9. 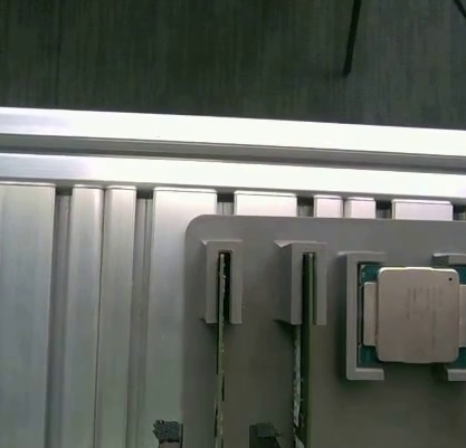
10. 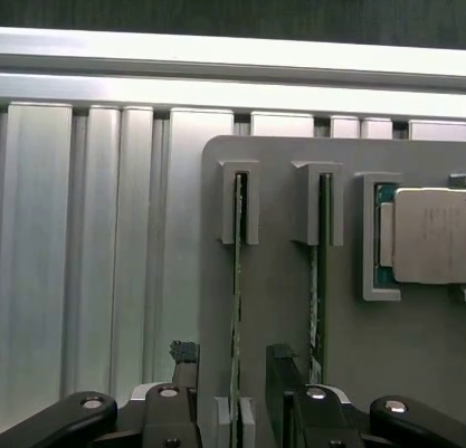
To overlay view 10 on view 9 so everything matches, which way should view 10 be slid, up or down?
Down.

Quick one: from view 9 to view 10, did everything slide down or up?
Up.

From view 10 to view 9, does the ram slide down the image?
Yes.

